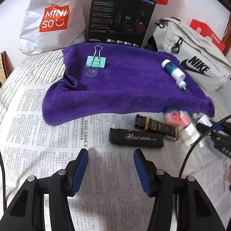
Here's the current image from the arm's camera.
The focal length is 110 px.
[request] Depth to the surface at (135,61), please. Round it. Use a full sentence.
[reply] The surface at (135,61) lies at roughly 11 inches from the camera.
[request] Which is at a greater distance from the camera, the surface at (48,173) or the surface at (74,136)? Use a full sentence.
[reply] Between the surface at (48,173) and the surface at (74,136), the object deeper in the scene is the surface at (74,136).
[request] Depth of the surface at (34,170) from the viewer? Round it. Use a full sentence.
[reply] The photo places the surface at (34,170) at a depth of 4 inches.
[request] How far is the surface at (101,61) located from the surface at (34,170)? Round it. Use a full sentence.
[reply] Taking depth into account, the surface at (101,61) and the surface at (34,170) are 9 inches apart.
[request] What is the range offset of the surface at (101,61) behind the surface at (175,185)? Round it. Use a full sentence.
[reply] Compared with the surface at (175,185), the surface at (101,61) is farther from the lens by 6 inches.
